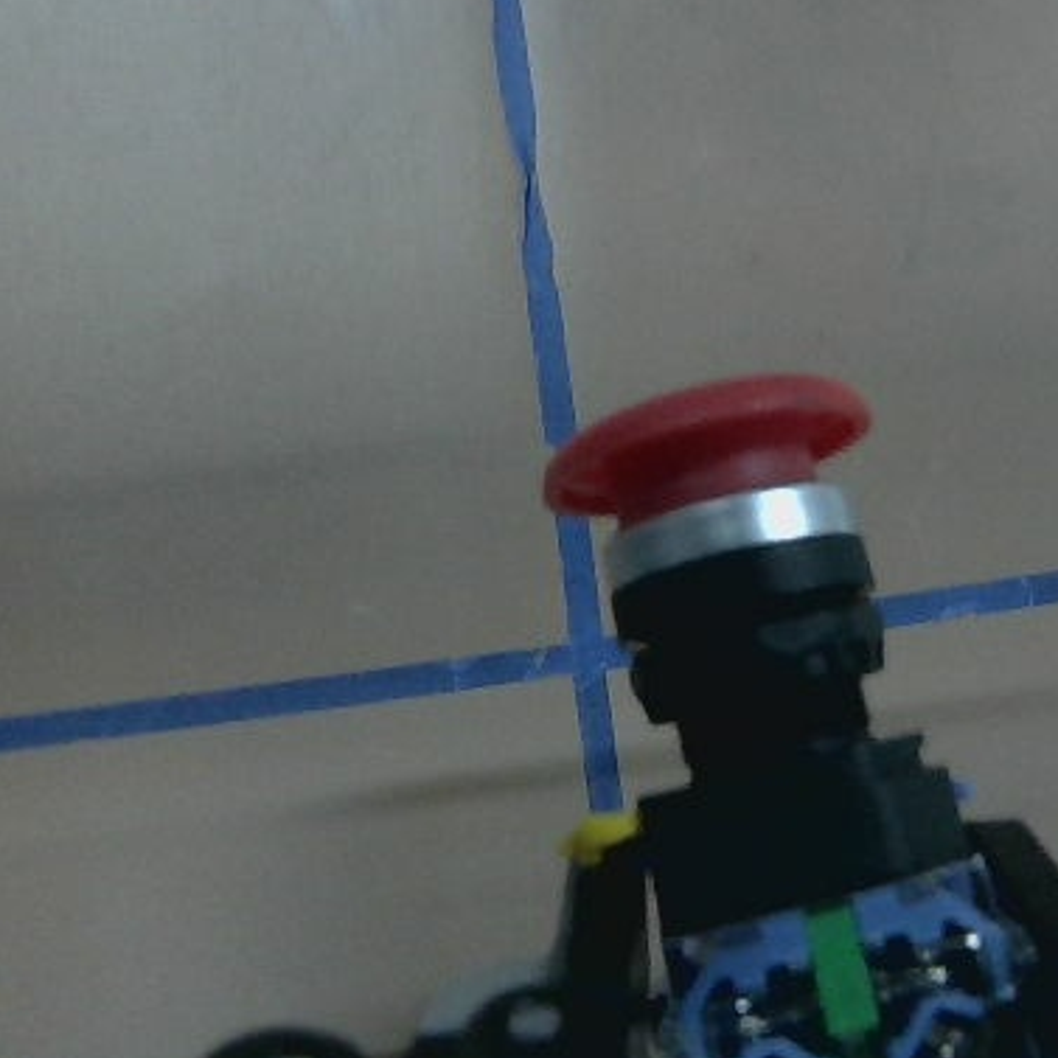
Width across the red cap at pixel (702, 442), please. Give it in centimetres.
Around 1.3cm

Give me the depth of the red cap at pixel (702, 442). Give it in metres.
Around 0.152m

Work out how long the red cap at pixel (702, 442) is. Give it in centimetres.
Around 4.2cm

